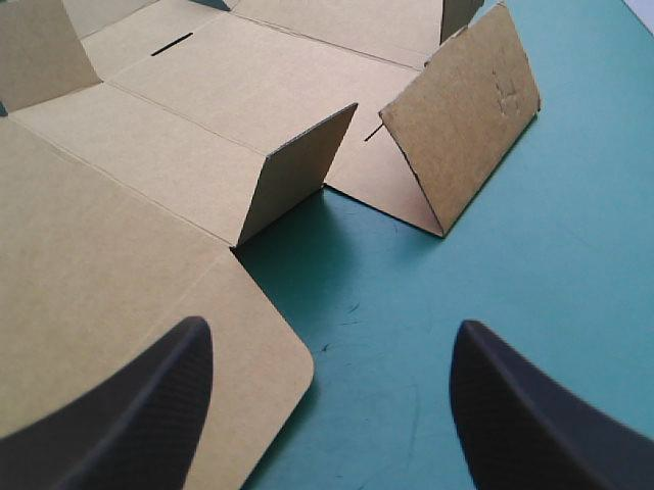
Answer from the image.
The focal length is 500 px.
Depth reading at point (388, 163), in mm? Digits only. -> 403
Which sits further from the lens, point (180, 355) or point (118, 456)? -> point (180, 355)
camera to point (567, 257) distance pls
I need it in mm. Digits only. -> 331
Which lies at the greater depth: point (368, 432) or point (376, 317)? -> point (376, 317)
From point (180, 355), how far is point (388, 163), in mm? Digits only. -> 322
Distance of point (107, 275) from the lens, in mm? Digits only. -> 340
